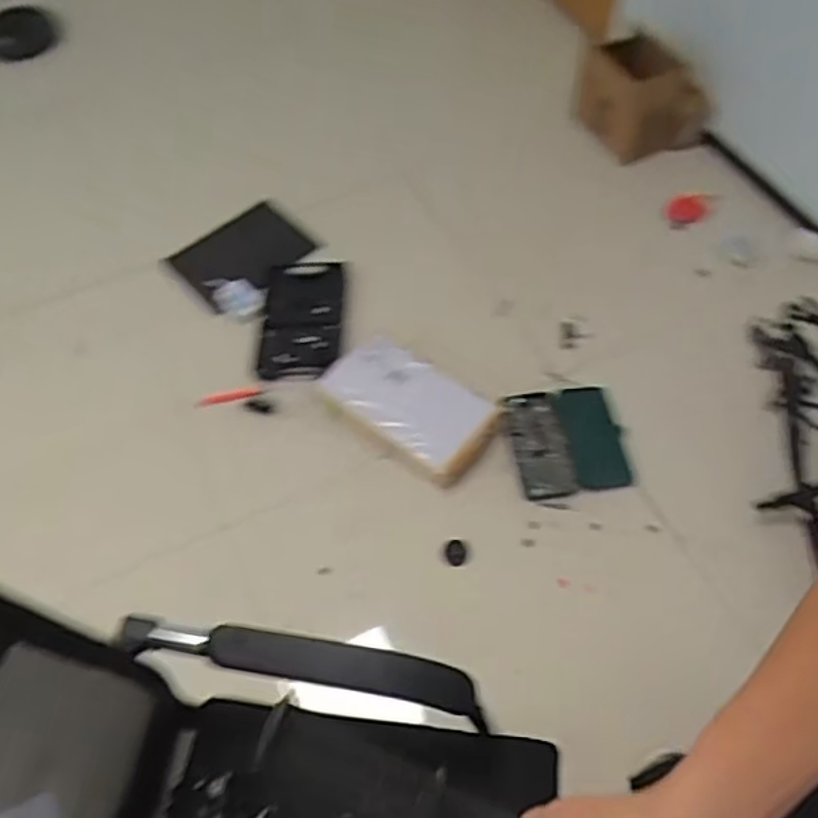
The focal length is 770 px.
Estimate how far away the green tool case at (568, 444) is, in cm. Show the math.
Opposite edges: (511, 451), (621, 432)
True size: about 24.1 cm
Size in the image = sqrt((621 - 511)^2 + (451 - 432)^2) = 112 px
Depth = focal length * true size / size in the image = 770 * 24.1 / 112 = 165.7 cm
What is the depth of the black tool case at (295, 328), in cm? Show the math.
Opposite edges: (301, 263), (301, 377)
True size: about 27.1 cm
Size in the image = 377 - 263 = 114 px
Depth = focal length * true size / size in the image = 770 * 27.1 / 114 = 183.0 cm
